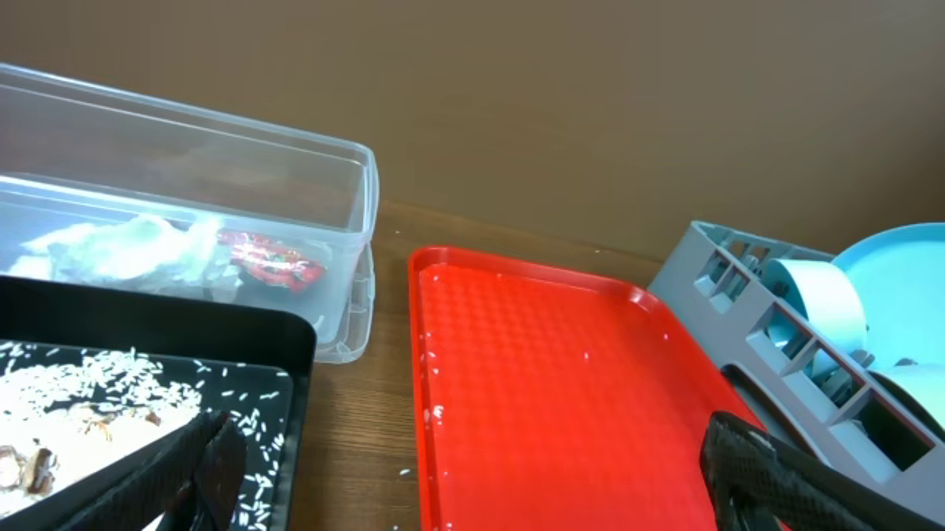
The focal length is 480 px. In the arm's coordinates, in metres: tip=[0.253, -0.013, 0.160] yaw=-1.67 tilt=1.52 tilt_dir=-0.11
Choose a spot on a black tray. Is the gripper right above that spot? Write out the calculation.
Black tray: at (56, 314)
Going straight down, the gripper lands: below the image
Error right in the image ≈ -0.211 m
Error up in the image ≈ 0.163 m
Image right, in the arm's axes = (cos(yaw), sin(yaw)) = (cos(-1.67), sin(-1.67)) = (-0.099, -0.995)
Image up, in the arm's axes = (-sin(yaw), cos(yaw)) = (0.995, -0.099)
Move = error right * image right + error up * image up = -0.211 * (-0.099, -0.995) + 0.163 * (0.995, -0.099) = (0.183, 0.194) m
Goal = tip + move = (0.253, -0.013) + (0.183, 0.194) = (0.436, 0.181) m
Distance to move = sqrt(0.183^2 + 0.194^2) = 0.267 m
Lined up (within 0.02 m)? 0.267 >= 0.02, so no
